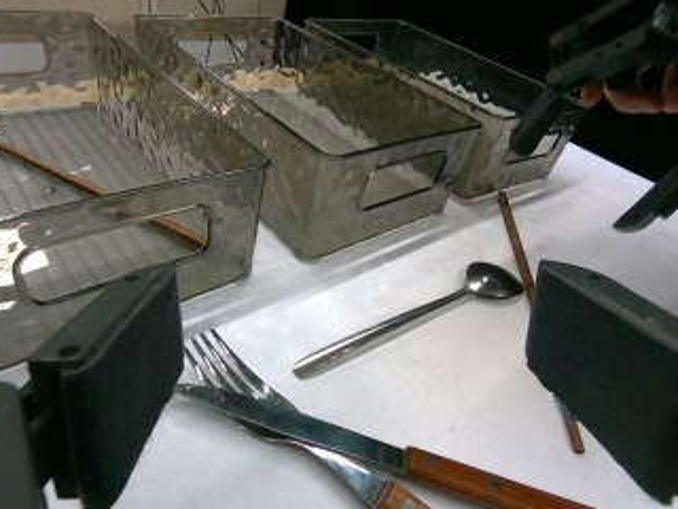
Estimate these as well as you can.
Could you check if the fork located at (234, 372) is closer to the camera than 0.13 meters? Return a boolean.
False

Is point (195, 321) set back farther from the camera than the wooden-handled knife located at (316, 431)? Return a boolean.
True

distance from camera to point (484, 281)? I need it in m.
Roughly 0.315 meters

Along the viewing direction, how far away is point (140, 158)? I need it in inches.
Roughly 13.6 inches

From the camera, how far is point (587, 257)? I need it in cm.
Roughly 37.7 centimeters

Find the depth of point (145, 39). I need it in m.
Roughly 0.372 meters

